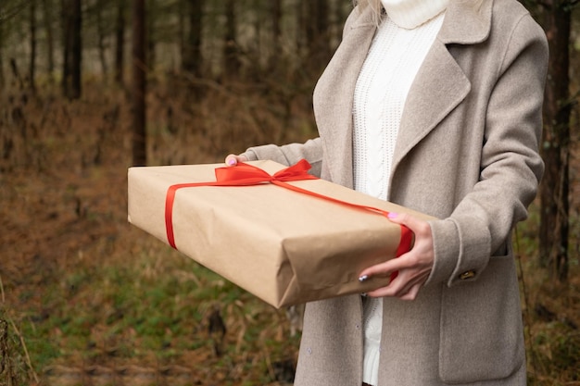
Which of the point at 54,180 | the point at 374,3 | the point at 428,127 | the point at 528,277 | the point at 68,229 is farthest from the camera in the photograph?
the point at 54,180

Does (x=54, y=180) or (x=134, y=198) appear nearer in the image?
(x=134, y=198)

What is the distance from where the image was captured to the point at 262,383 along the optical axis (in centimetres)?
403

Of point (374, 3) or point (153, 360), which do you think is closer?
point (374, 3)

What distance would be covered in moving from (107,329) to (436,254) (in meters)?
3.90

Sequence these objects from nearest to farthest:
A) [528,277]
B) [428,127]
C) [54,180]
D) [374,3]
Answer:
[428,127]
[374,3]
[528,277]
[54,180]

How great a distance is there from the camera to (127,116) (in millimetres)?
10539

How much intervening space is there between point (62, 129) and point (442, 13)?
870 cm

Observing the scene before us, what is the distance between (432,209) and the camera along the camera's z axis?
160 centimetres

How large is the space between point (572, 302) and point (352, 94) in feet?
9.72

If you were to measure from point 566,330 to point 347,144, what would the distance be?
251 cm

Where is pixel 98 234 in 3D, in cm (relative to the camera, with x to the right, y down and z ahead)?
(-177, 39, 642)

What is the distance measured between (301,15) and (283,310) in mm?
12122

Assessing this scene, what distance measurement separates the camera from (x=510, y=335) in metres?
1.69

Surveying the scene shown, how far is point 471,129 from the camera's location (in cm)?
157

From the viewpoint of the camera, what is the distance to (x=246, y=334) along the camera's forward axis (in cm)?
461

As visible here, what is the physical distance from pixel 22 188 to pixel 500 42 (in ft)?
22.8

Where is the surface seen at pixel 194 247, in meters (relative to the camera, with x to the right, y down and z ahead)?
(-0.21, 0.12, 1.52)

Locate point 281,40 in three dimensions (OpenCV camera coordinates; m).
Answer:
(-0.07, -1.20, 5.45)

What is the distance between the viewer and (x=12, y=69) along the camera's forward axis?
709cm

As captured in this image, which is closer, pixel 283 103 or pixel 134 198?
pixel 134 198

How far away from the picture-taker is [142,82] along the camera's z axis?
7.61 m

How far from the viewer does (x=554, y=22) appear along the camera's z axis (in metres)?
3.92
